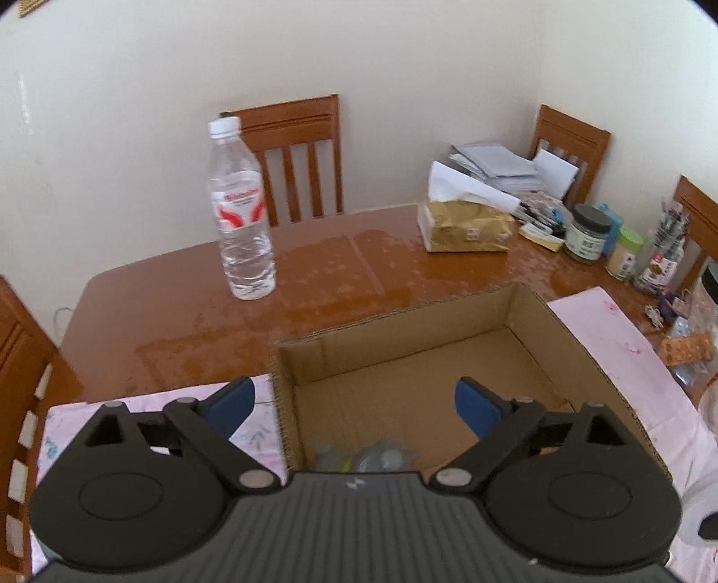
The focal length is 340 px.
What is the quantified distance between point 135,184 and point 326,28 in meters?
0.814

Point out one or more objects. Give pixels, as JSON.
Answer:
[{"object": "water bottle", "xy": [242, 211]}]

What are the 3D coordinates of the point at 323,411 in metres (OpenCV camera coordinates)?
(-0.027, 0.096, 0.277)

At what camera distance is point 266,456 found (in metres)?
0.254

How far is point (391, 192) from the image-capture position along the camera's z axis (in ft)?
4.146

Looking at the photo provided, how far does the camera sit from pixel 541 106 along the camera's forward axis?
107.3cm

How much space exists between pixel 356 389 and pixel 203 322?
0.211 m

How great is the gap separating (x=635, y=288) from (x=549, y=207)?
0.229 metres

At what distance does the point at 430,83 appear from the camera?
3.306 ft

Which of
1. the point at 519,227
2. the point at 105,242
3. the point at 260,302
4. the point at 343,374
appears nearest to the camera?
the point at 343,374

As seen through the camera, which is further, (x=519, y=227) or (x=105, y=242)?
(x=105, y=242)

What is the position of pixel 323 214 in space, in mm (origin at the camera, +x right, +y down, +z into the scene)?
(-110, -308, 1157)

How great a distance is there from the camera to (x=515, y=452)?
7.0 centimetres

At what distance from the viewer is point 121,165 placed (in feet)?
2.796

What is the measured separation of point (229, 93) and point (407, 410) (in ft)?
3.404

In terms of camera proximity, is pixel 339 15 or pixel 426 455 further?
pixel 339 15

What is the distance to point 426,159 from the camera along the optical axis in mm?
1213

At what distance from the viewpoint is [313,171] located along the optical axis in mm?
1051
